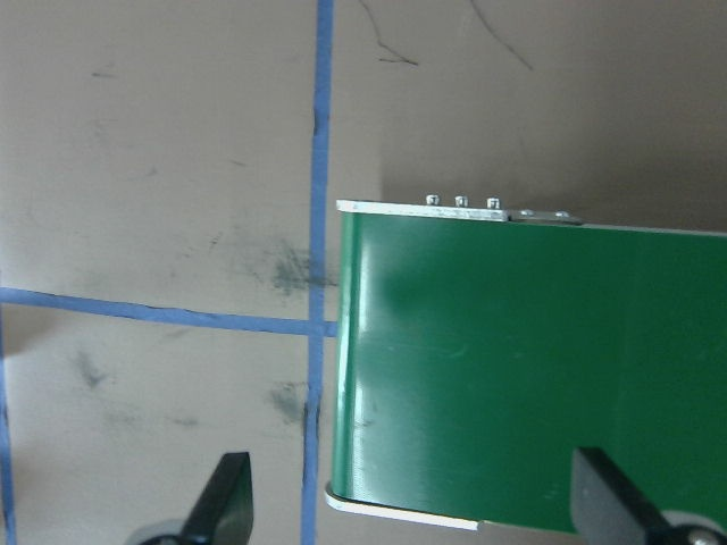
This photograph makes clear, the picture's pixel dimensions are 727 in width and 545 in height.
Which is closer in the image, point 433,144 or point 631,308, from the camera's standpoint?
point 631,308

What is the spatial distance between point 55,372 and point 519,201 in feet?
1.128

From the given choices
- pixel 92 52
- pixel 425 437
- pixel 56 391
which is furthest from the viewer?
pixel 56 391

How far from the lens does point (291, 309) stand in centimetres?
34.2

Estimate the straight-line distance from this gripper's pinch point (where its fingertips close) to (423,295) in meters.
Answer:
0.108

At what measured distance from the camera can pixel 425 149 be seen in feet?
1.027

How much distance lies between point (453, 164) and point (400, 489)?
0.184 m

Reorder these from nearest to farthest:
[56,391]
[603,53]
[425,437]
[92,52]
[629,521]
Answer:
[629,521] < [425,437] < [603,53] < [92,52] < [56,391]

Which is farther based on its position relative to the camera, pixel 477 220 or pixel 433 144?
pixel 433 144

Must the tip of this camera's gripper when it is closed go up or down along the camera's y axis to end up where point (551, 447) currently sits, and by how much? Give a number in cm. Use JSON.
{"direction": "down", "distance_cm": 2.8}

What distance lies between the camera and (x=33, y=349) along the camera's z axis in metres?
0.380

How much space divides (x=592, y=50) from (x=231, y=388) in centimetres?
30.4

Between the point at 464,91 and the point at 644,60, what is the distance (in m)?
0.098

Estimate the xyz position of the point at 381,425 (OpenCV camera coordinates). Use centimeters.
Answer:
(0.6, 7.9, 26.9)

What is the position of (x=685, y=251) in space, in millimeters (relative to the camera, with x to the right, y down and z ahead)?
(143, -9, 236)

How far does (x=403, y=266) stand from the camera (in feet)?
0.838

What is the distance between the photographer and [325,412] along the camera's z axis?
34.8 cm

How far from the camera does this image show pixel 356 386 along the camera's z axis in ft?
0.880

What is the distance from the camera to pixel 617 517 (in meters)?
0.118

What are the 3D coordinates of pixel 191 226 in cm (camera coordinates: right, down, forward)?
(-11.7, -3.0, 34.6)

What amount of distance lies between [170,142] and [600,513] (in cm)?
31.5

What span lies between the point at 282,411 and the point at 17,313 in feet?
0.680

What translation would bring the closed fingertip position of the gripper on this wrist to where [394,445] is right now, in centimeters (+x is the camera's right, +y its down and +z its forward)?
(0.2, 3.1, 10.8)

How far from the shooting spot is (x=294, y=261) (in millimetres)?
337

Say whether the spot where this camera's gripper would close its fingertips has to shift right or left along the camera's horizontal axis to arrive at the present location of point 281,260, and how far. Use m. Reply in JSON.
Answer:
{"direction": "left", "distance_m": 0.068}

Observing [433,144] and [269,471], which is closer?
[433,144]

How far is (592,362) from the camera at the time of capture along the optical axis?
249 millimetres
